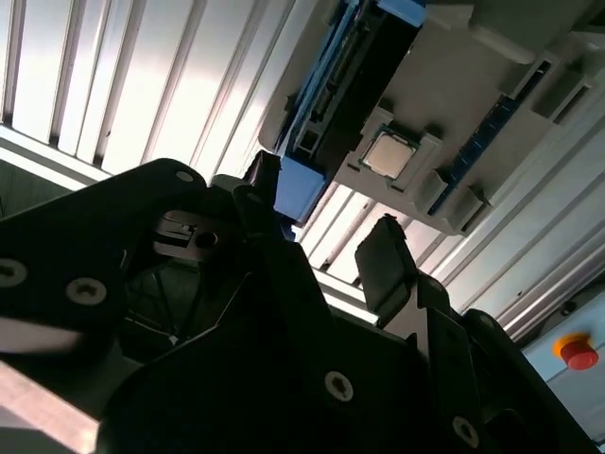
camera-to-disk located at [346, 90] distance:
15.0 cm
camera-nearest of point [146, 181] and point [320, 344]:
point [320, 344]
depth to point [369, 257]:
14.4 cm
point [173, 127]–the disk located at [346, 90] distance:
21.8 cm
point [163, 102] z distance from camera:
31.2 cm
